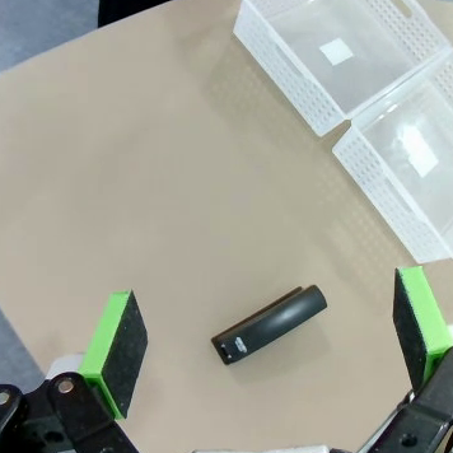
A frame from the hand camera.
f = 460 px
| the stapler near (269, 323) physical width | 3.4 cm |
